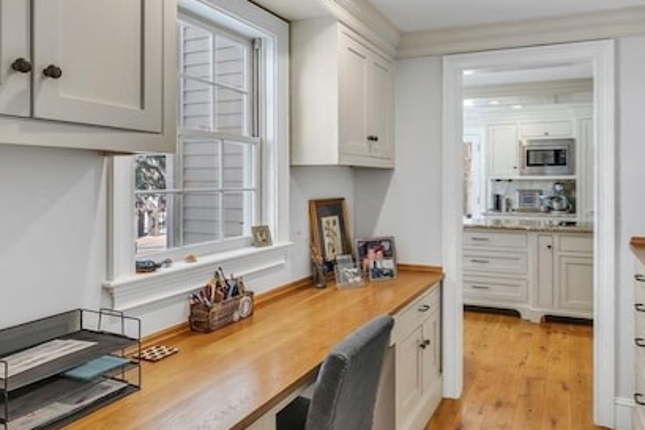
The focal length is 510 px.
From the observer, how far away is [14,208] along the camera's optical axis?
1396 millimetres

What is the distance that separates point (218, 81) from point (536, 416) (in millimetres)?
2549

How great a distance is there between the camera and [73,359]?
51.9 inches

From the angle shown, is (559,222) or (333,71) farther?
(559,222)

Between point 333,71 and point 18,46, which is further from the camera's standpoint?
point 333,71

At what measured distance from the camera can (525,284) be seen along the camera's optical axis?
471cm

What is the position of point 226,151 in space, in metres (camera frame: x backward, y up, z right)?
(-2.34, 0.29, -0.43)

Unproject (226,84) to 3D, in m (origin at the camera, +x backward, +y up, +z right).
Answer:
(-2.33, 0.60, -0.43)

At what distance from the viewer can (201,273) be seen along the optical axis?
2024 millimetres

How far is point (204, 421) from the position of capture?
49.1 inches

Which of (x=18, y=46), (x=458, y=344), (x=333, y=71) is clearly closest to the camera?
(x=18, y=46)

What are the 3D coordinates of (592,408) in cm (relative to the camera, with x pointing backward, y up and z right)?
(-295, -116, 162)

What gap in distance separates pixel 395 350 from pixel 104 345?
1382mm

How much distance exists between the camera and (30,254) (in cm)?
144

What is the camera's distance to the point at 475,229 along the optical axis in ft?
15.9

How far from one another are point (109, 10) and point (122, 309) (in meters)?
0.92

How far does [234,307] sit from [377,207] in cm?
146

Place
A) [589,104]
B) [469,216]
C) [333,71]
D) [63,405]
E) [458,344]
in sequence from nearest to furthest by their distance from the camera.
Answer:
[63,405]
[333,71]
[458,344]
[589,104]
[469,216]

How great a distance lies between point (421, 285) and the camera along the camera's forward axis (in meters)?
2.75

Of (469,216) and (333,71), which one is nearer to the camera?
(333,71)

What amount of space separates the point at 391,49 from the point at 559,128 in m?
2.92

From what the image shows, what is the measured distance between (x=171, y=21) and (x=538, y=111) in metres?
4.72

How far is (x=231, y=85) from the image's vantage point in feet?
7.74
